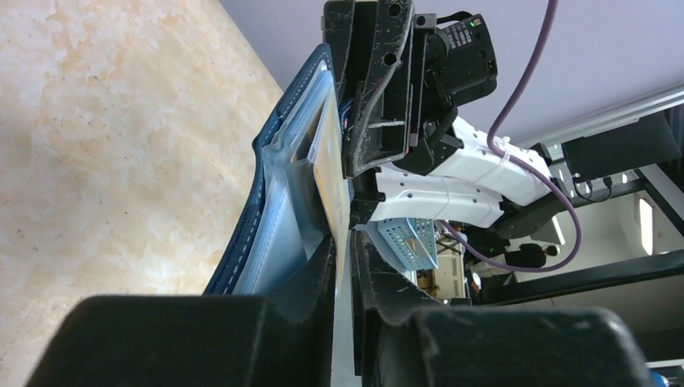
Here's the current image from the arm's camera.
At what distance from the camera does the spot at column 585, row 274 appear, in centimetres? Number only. 379.6
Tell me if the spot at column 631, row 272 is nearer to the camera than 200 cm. no
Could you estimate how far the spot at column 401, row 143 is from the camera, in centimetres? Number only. 23.7
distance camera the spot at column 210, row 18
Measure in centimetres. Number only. 52.8
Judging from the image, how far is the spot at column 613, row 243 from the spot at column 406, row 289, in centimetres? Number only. 501.5
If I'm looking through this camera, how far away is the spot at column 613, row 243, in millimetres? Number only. 4007
